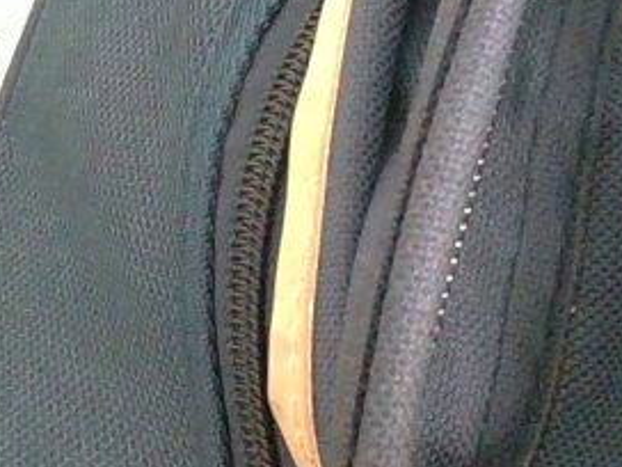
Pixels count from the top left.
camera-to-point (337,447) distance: 7.6cm
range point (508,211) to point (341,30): 2.5cm
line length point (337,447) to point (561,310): 3.0cm
